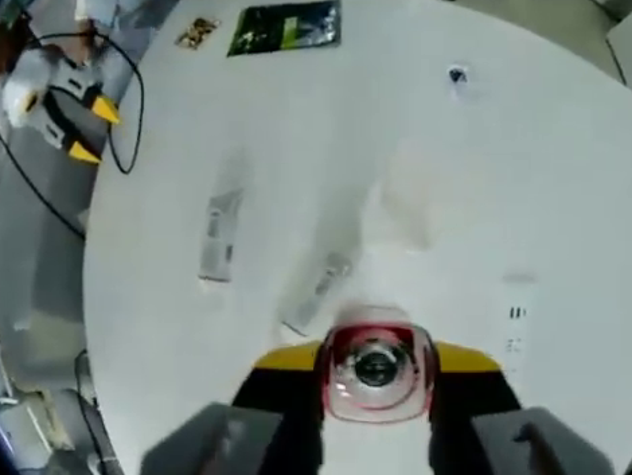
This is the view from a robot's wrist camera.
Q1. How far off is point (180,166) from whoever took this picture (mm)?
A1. Roughly 310 mm from the viewpoint.

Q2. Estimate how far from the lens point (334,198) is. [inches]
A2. Approximately 11.5 in.

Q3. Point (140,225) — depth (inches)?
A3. Approximately 12.2 in.

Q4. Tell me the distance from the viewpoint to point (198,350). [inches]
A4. 11.4 in.

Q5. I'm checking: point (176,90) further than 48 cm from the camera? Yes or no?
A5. No

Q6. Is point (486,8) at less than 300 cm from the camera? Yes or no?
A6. Yes

